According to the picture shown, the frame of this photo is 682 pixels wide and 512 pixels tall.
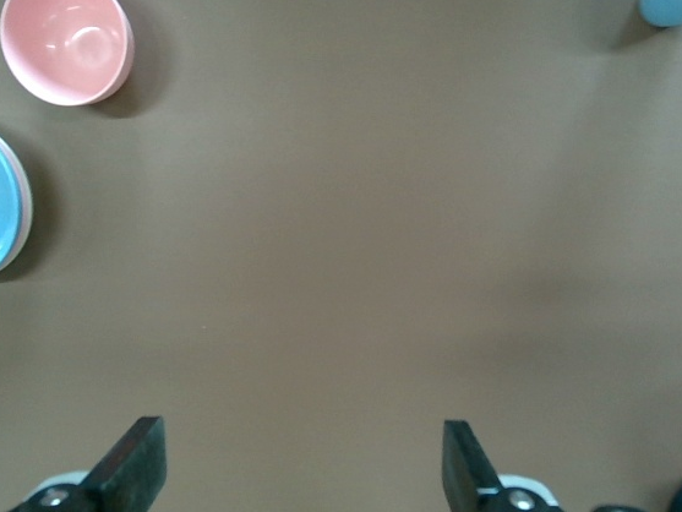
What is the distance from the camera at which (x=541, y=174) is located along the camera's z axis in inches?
20.94

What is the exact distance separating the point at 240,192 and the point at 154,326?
0.202 metres

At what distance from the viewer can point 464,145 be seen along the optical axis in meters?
0.532

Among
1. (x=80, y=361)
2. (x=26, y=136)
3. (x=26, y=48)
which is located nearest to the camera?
(x=26, y=48)

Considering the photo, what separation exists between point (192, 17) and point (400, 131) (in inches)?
10.47

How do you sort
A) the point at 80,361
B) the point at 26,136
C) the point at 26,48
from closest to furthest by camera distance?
the point at 26,48, the point at 26,136, the point at 80,361

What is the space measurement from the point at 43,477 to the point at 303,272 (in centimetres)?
46.2

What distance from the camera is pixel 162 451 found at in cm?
14.9

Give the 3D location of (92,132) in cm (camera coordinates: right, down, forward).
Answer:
(-29.4, -14.5, 55.6)

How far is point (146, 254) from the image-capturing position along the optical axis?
57.5 cm

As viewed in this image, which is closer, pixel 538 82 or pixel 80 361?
pixel 538 82

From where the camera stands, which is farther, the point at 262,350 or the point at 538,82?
the point at 262,350

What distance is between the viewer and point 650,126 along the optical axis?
51.7cm

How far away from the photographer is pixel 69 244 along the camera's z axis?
1.903 feet

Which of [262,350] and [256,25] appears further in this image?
[262,350]

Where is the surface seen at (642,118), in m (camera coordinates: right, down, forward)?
(0.330, -0.151, 0.516)

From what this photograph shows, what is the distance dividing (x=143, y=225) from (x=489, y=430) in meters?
0.492

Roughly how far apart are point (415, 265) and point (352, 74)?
22.8 centimetres

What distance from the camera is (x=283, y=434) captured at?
0.602 metres

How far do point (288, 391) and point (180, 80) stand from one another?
0.392m

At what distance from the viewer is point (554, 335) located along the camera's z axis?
1.837 feet

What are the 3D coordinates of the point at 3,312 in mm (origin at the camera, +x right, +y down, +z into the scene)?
(-434, 73, 600)

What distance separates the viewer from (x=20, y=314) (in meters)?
0.599
